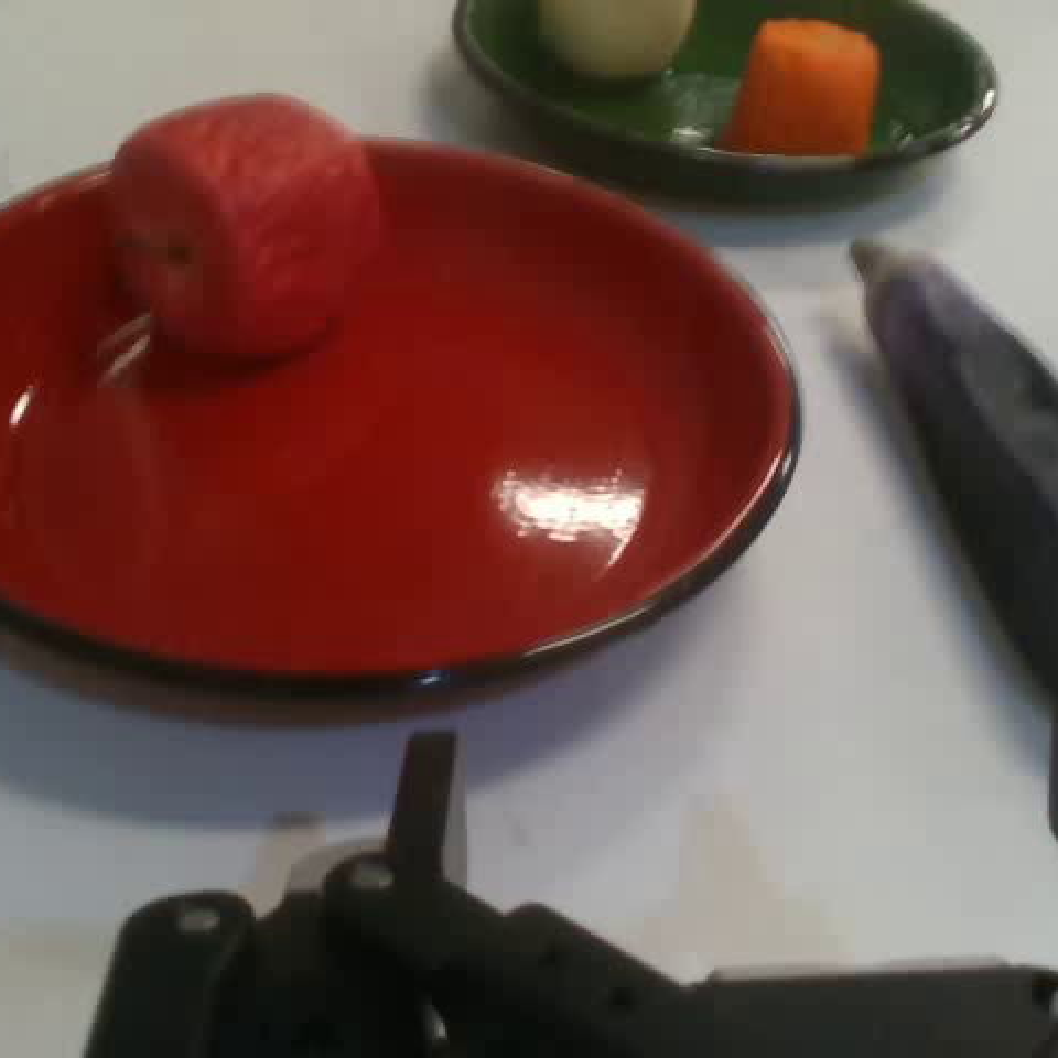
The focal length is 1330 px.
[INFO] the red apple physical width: 3.0 in
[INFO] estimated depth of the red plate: 13.9 in
